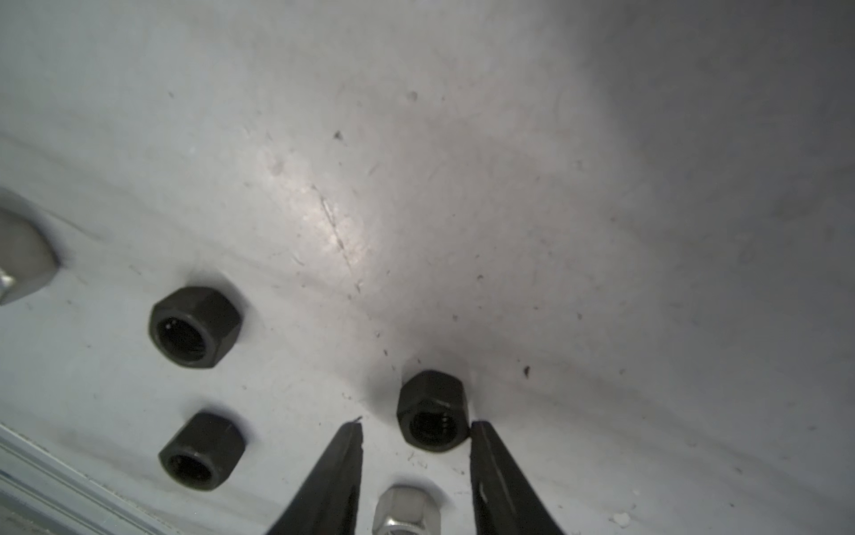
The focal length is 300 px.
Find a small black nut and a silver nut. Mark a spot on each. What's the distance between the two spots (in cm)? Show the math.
Small black nut: pixel (200, 455), depth ~ 10.2 cm
Silver nut: pixel (408, 511), depth ~ 11.2 cm
Gap in the image plane ~ 7.5 cm
Depth gap = 11.2 - 10.2 = 1.0 cm
Distance = sqrt(gap in the image plane**2 + depth gap**2) = sqrt(7.5**2 + 1.0**2) = 7.6 cm
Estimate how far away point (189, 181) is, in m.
0.08
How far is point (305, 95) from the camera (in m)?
0.07
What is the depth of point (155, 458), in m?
0.13
